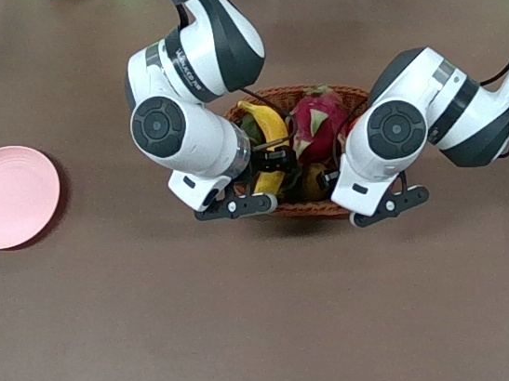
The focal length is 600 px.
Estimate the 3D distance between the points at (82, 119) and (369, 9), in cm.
62.4
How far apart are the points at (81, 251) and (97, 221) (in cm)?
6.0
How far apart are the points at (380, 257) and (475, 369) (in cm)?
24.4
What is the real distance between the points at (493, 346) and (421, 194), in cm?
32.5
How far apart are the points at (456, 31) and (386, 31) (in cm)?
14.4
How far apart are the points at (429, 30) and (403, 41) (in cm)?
6.1
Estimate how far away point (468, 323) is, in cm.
104.1
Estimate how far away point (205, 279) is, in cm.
107.9
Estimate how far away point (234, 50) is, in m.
0.728
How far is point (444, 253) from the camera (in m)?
1.083
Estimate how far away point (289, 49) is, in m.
1.236
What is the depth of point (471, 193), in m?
1.122
